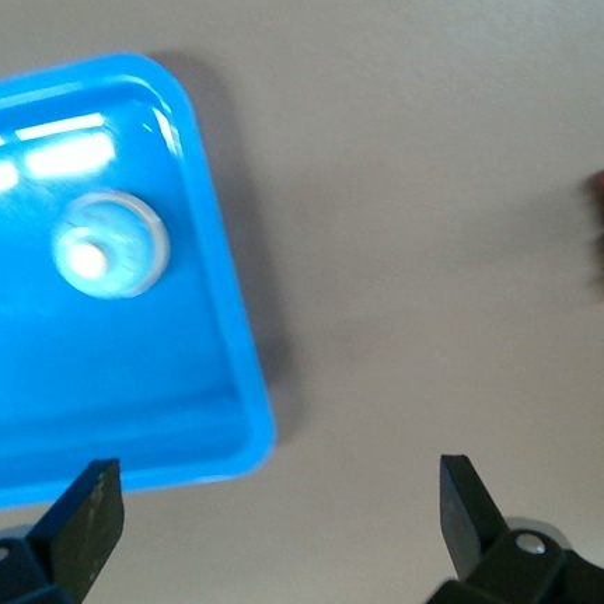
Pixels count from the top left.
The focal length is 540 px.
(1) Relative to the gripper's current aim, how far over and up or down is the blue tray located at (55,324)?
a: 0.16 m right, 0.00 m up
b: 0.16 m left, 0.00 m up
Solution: b: 0.16 m left, 0.00 m up
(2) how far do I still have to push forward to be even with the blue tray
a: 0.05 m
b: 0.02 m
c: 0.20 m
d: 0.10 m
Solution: c: 0.20 m
